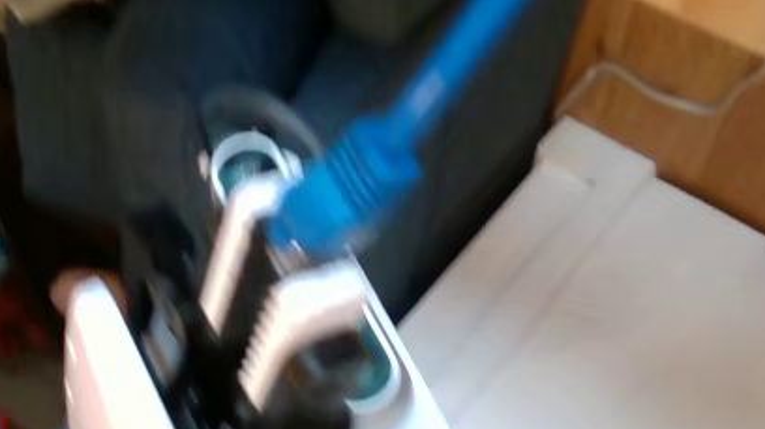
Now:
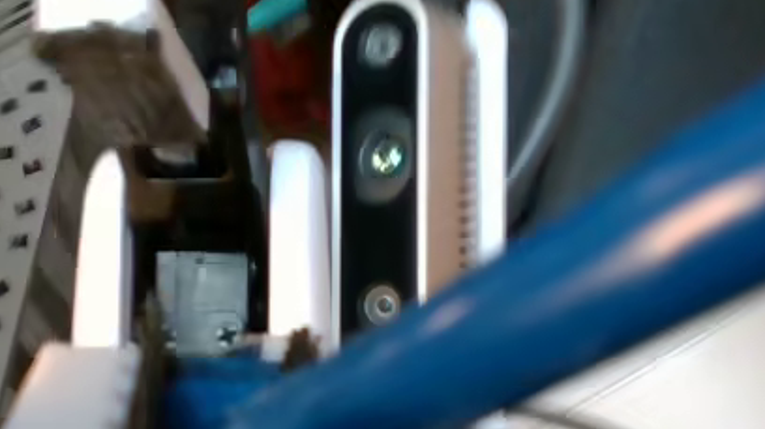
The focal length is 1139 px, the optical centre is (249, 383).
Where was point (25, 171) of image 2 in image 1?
out of view
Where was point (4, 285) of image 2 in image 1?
out of view
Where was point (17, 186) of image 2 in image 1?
out of view
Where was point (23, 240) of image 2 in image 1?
out of view
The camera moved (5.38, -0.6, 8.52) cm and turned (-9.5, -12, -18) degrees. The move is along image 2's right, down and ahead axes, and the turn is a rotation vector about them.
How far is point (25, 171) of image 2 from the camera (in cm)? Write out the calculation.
Match in image 1: out of view, so can't triangulate
Depth by eye ~ 449.7 cm
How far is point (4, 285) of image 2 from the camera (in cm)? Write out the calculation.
Match in image 1: out of view, so can't triangulate
Depth by eye ~ 431.1 cm
